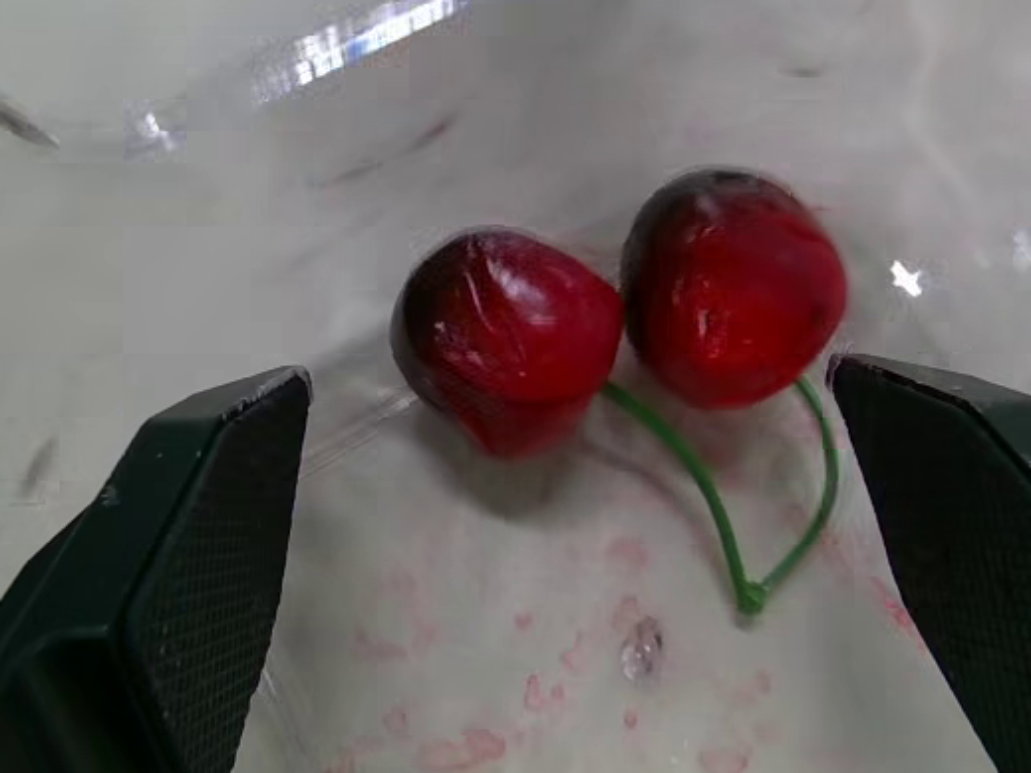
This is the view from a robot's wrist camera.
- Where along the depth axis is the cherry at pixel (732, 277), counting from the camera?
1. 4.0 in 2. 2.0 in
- 1
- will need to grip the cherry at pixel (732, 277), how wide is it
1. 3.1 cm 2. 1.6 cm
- 1
